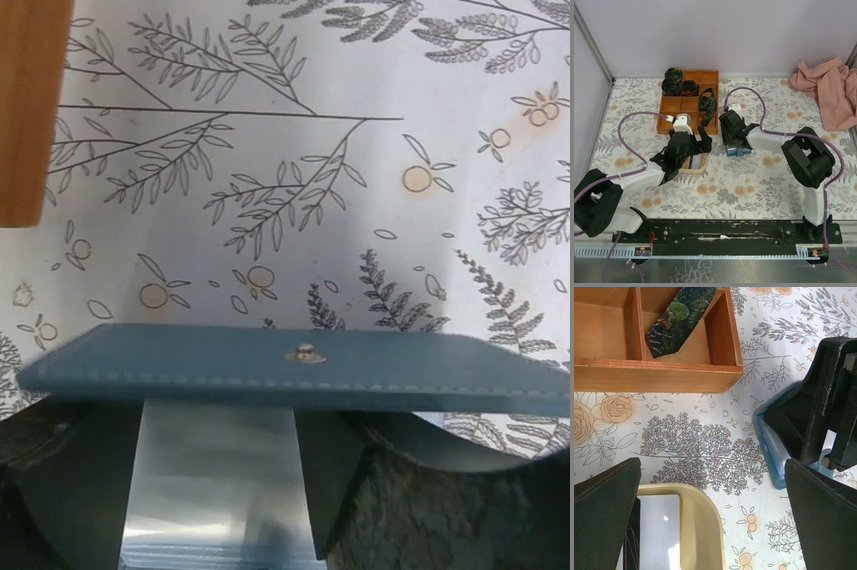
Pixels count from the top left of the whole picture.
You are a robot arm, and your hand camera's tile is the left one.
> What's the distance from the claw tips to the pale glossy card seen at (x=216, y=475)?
The distance separating the pale glossy card seen at (x=216, y=475) from the fingertips is 4.4 centimetres.
